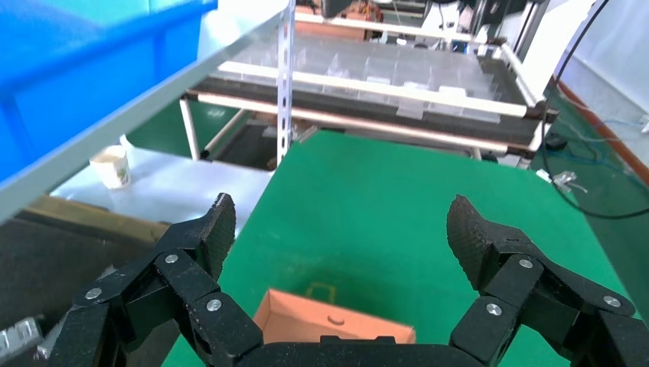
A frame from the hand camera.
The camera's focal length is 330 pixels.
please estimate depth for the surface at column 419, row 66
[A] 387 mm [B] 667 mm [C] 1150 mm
C
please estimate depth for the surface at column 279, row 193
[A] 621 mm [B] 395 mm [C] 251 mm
A
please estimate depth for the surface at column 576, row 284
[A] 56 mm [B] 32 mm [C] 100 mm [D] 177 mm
C
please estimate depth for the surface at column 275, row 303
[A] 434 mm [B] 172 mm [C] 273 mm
A
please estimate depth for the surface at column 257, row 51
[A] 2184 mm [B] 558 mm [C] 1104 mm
C
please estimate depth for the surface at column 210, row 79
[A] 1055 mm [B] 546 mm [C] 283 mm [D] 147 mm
A
